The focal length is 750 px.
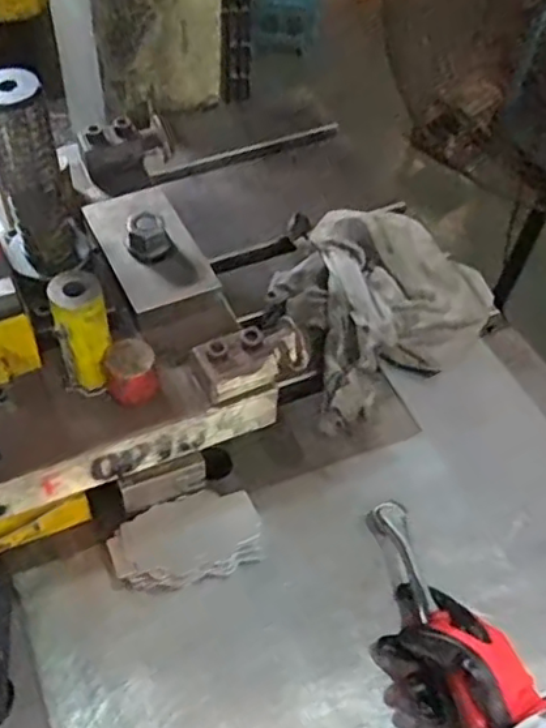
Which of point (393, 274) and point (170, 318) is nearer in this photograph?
point (170, 318)

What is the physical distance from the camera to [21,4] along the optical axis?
1.245 feet

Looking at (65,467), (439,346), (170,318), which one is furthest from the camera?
(439,346)

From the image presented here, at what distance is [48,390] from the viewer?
0.61m

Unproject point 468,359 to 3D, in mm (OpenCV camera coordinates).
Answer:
(201, -2, 813)

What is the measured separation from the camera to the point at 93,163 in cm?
78.6

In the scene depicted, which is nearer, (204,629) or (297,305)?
(204,629)

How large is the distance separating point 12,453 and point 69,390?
73 millimetres

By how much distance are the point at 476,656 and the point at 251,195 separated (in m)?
0.66

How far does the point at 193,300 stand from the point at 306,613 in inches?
11.43

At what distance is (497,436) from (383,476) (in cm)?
12.9

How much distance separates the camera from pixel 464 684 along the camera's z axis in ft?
1.74

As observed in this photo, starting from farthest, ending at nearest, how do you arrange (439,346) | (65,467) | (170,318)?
(439,346)
(170,318)
(65,467)

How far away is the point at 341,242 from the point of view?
0.85 metres

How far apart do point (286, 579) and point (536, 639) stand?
213mm

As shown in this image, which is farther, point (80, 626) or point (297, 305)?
point (297, 305)

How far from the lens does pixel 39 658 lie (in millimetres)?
587

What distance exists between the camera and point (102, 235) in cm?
70.3

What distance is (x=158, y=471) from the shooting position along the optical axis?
626 millimetres

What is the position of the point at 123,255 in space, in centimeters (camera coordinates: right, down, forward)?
(-13.7, -9.7, 68.1)

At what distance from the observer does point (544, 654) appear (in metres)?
0.62

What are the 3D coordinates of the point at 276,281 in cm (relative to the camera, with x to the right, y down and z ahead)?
(0.1, -9.0, 85.7)

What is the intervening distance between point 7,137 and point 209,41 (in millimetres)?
604
